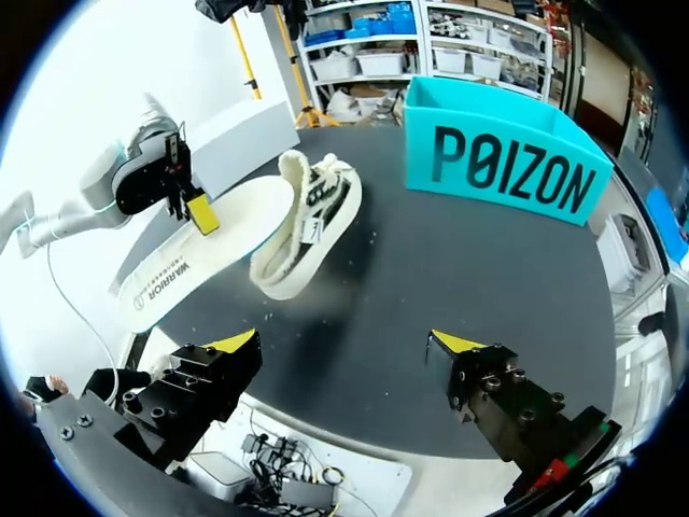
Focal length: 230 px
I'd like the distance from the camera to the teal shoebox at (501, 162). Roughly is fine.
About 266 millimeters.
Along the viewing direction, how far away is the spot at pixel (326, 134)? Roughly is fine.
Close to 591 millimeters.
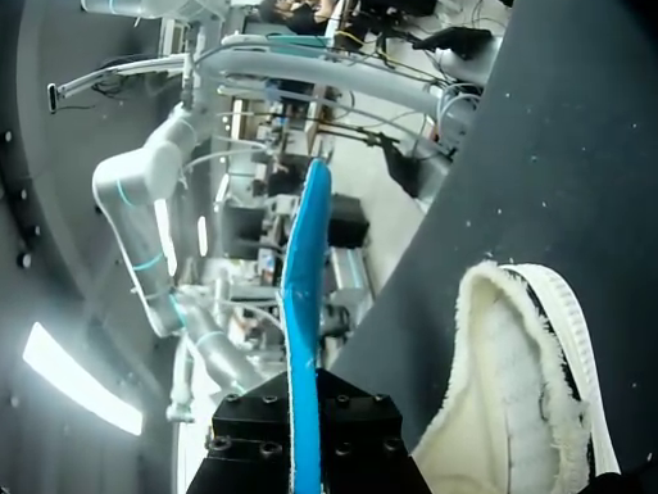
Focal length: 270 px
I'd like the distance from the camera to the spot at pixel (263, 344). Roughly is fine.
About 3885 millimeters.
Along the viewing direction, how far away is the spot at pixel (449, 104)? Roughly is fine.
Close to 768 millimeters.
